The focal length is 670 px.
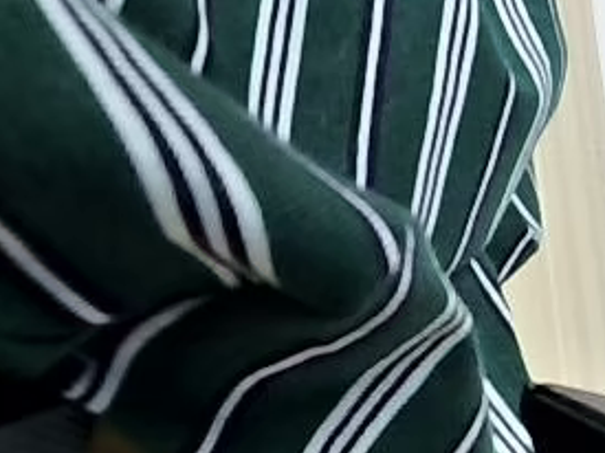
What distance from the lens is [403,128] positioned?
153 mm

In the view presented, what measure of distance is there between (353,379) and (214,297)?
0.093 ft

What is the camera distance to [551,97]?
211 mm

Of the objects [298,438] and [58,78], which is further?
[298,438]

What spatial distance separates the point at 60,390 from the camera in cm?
7.6

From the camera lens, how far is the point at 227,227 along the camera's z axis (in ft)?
0.245

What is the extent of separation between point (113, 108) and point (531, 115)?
14.0 centimetres

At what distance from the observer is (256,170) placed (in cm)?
7.6

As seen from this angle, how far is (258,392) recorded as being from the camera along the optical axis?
0.322ft

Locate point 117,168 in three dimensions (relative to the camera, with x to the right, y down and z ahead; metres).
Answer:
(-0.020, -0.006, 0.072)

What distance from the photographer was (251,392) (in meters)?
0.098

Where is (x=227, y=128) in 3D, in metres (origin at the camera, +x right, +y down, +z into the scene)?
(-0.008, -0.011, 0.076)

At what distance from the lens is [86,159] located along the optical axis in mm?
71

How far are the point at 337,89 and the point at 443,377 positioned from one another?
0.061 m
